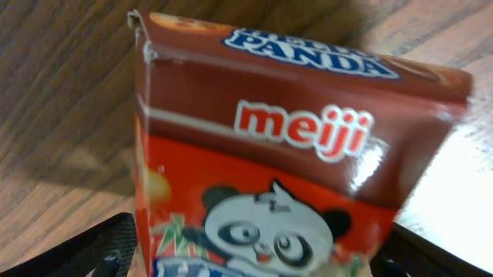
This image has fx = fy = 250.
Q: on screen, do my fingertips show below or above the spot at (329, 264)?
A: above
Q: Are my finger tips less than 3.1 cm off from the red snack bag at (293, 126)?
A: no
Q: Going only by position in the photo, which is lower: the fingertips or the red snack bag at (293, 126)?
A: the fingertips
